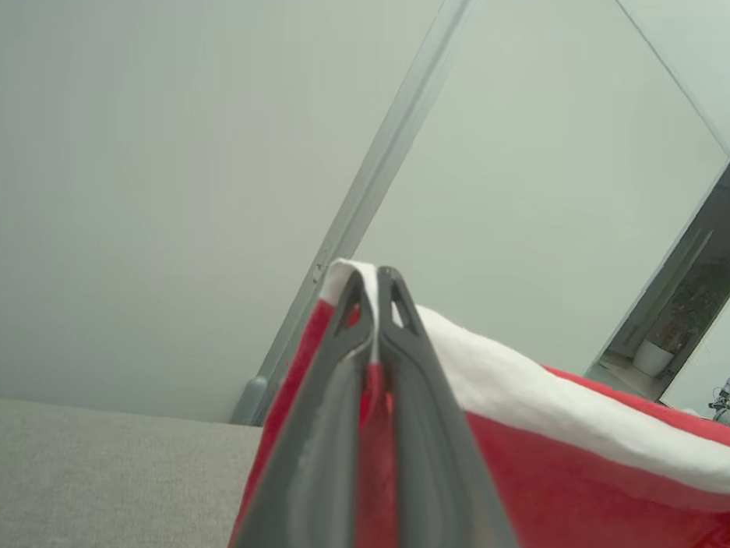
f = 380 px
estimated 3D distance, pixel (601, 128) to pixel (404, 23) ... 48.8 centimetres
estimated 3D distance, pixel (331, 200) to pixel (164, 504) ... 46.8 centimetres
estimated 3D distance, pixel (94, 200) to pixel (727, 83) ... 131.7 centimetres
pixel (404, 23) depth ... 55.8 centimetres
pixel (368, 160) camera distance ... 63.4 centimetres
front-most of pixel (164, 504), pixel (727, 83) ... pixel (164, 504)
